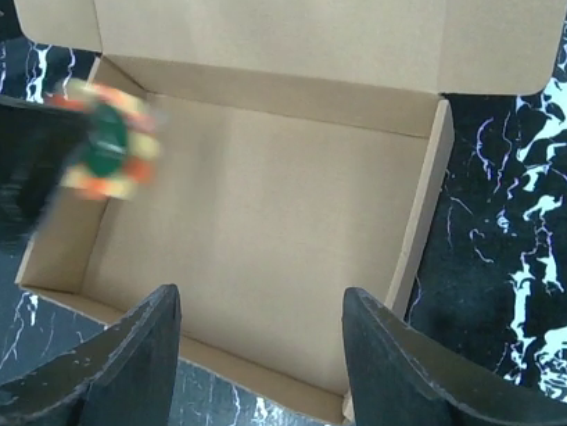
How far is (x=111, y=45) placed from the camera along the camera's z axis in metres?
0.395

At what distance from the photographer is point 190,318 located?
39.3 cm

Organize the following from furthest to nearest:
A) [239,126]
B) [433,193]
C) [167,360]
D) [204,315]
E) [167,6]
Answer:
1. [239,126]
2. [204,315]
3. [167,6]
4. [433,193]
5. [167,360]

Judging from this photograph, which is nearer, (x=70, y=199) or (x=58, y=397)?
(x=58, y=397)

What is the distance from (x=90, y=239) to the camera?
17.13 inches

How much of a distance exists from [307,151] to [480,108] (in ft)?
0.388

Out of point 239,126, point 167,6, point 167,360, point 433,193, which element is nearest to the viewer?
point 167,360

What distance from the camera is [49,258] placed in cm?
39.9

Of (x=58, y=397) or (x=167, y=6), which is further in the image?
(x=167, y=6)

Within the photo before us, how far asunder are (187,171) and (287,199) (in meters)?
0.090

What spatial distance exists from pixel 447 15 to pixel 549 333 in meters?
0.184

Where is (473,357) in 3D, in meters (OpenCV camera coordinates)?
(0.112, 0.085, 0.321)

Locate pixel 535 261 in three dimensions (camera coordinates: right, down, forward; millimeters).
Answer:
(148, 29, 321)

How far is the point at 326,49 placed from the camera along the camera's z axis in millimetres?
319

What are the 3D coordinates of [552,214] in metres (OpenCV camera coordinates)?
(0.159, 0.001, 0.324)

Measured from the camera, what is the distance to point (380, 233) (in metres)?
0.357

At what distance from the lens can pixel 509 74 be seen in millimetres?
271

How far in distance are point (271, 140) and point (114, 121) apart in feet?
0.495

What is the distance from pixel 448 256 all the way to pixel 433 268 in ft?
0.040

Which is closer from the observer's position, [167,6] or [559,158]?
[559,158]

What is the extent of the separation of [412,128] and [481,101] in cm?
4.8

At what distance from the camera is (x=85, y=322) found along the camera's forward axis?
43.0cm

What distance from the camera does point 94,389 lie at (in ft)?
0.256
